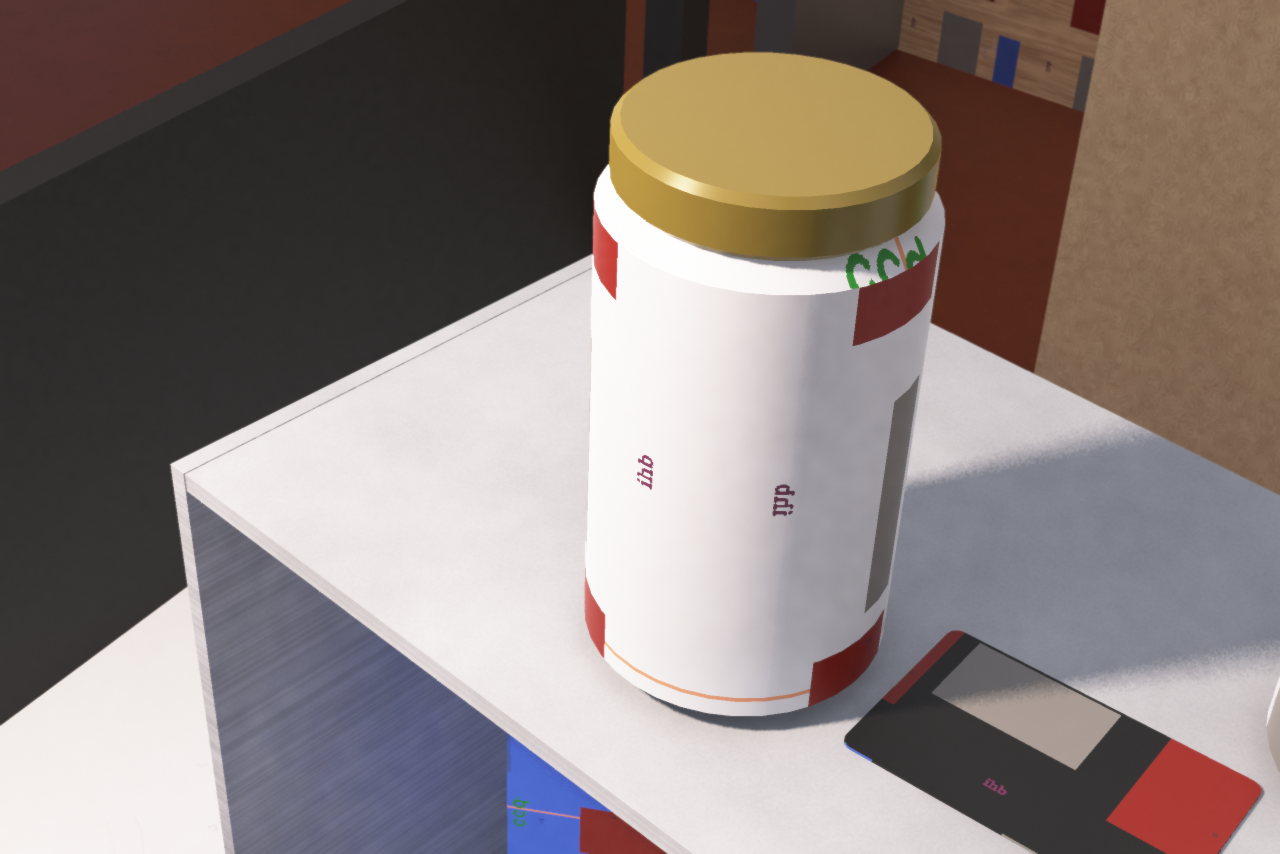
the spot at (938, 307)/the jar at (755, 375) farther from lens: the spot at (938, 307)
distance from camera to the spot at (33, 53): 336.1 cm
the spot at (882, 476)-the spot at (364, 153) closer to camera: the spot at (882, 476)
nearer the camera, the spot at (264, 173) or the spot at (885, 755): the spot at (885, 755)
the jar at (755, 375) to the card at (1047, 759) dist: 13.0 cm
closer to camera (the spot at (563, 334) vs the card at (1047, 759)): the card at (1047, 759)
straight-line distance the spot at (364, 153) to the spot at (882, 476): 51.5 cm
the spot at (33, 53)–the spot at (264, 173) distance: 275.0 cm
